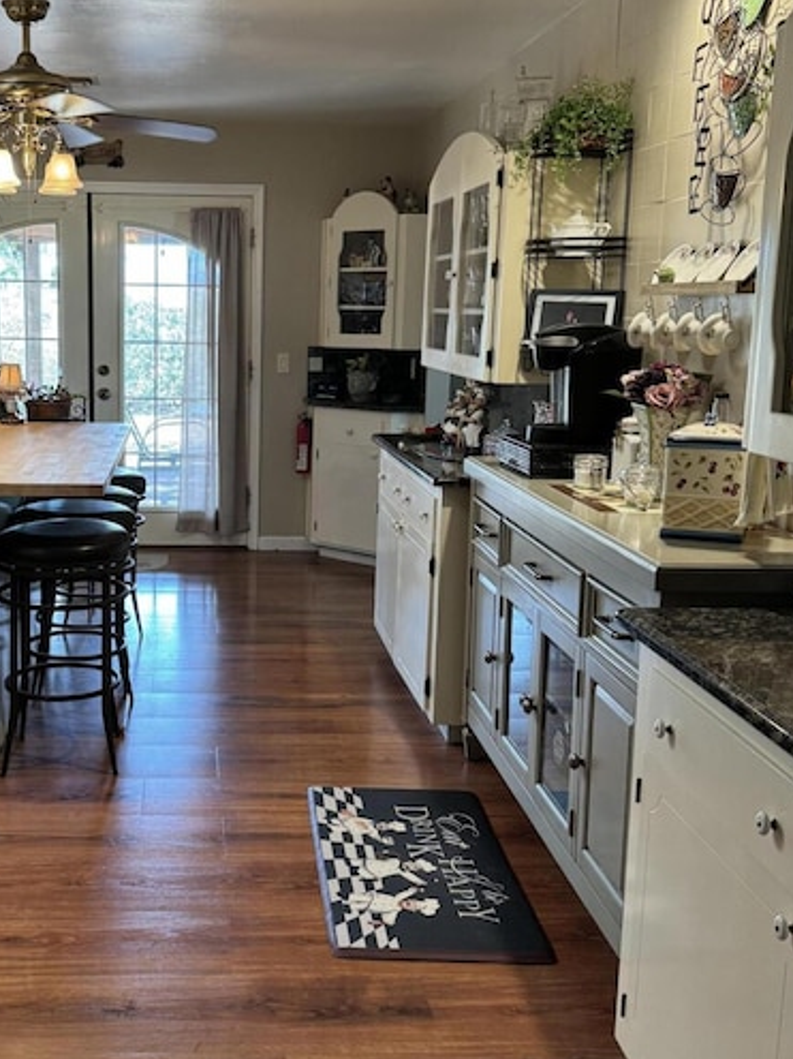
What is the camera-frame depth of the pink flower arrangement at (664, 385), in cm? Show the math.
Edges: (622, 385), (707, 390)
Physical size across the view ≈ 20.9 cm
Size in the image = sqrt((707 - 622)^2 + (390 - 385)^2) = 85 px
Focal length ≈ 1170 px
Distance = focal length * physical size / size in the image = 1170 * 20.9 / 85 = 287.7 cm
